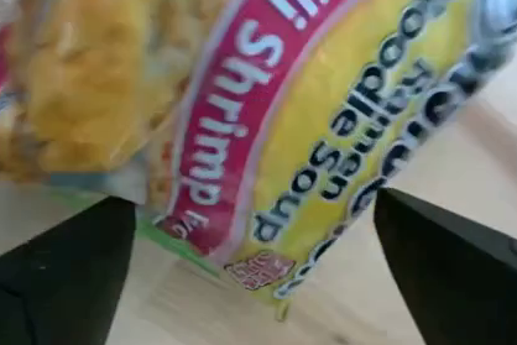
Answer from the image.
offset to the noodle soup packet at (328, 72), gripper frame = 8 mm to the right, 42 mm up, 21 mm back
